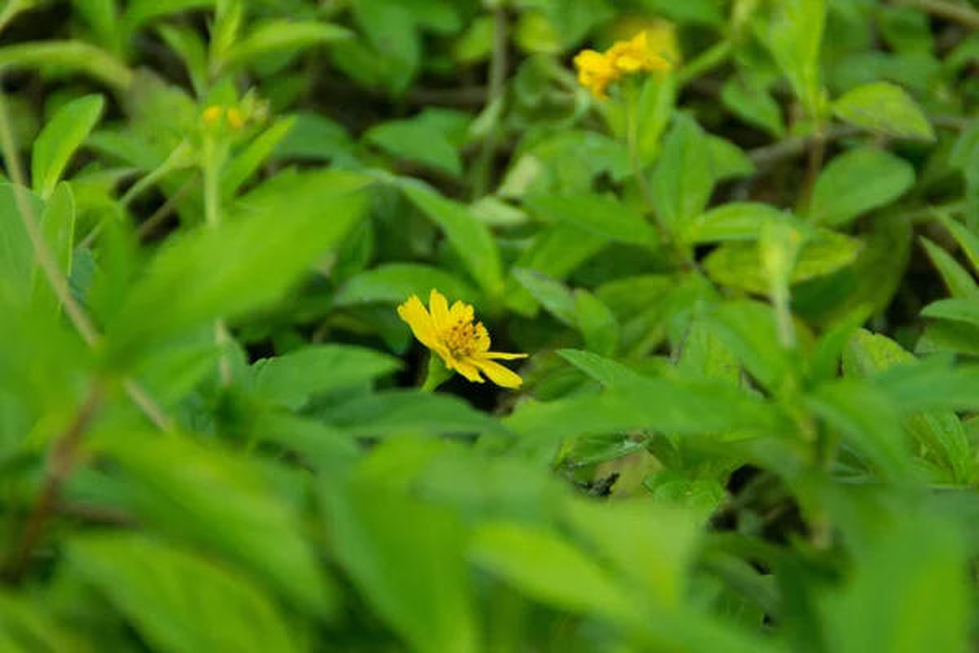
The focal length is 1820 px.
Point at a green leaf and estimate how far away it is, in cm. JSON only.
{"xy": [646, 410], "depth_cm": 30.7}
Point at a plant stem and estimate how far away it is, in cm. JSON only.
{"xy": [212, 222], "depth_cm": 36.9}
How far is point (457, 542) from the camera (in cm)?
27.1
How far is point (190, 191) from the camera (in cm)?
48.6
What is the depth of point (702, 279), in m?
0.480
